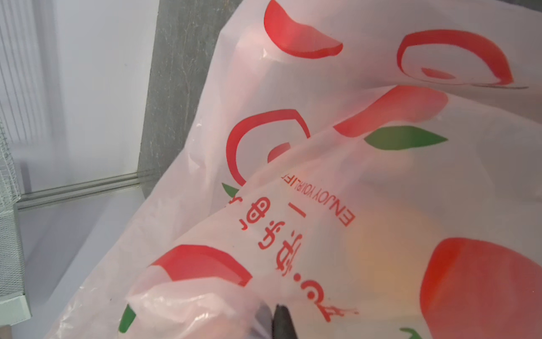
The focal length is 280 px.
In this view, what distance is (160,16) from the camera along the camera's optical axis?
515mm

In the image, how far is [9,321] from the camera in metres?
0.573

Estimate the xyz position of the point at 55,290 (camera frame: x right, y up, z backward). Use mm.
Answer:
(-526, -274, -700)

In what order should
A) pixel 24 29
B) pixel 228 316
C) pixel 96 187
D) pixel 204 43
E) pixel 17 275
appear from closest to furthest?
1. pixel 228 316
2. pixel 204 43
3. pixel 24 29
4. pixel 17 275
5. pixel 96 187

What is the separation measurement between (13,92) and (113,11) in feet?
0.825

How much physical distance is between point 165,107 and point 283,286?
544 millimetres

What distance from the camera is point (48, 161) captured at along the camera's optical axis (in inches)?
28.03

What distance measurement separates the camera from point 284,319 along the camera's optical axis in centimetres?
8.7

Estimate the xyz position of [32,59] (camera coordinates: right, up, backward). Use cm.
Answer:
(-44.4, 19.1, -52.1)

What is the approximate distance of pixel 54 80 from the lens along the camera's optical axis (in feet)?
1.862

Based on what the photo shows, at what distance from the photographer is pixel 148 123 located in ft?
2.270

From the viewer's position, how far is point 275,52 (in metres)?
0.196

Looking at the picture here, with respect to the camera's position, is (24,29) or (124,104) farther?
(124,104)

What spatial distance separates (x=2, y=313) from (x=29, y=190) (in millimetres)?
323

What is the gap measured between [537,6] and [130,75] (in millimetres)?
678

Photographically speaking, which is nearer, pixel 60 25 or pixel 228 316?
pixel 228 316

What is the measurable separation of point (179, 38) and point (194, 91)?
9.0 centimetres

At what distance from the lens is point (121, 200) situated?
878 mm

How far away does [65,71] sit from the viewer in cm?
56.2

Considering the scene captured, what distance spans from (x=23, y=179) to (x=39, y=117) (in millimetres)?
205

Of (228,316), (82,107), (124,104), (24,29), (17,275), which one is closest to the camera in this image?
(228,316)

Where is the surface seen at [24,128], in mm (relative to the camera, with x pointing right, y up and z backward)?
(-539, 84, -615)
